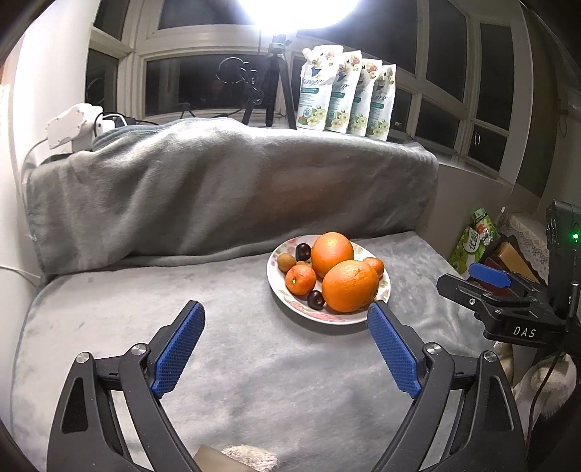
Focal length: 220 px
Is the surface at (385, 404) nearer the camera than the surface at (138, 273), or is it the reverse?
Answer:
surface at (385, 404)
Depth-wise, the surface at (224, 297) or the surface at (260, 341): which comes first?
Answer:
surface at (260, 341)
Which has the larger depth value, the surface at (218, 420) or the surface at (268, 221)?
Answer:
surface at (268, 221)
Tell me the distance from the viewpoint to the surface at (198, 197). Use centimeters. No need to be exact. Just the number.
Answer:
30
